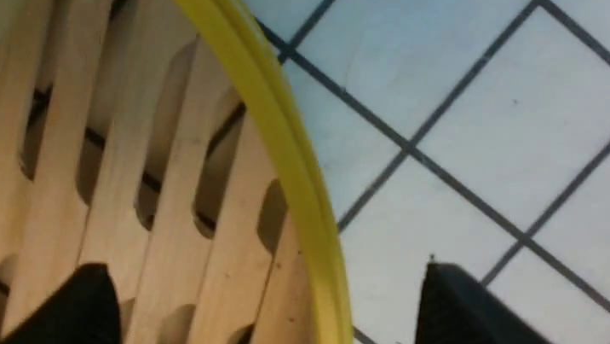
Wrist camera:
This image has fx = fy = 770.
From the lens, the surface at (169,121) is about 16 cm away.
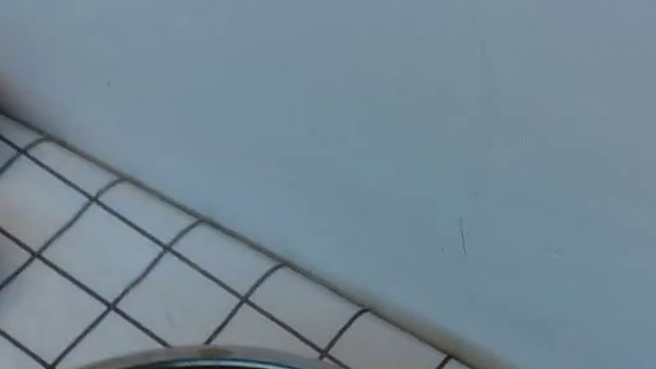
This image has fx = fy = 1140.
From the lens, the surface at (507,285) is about 47 cm away.
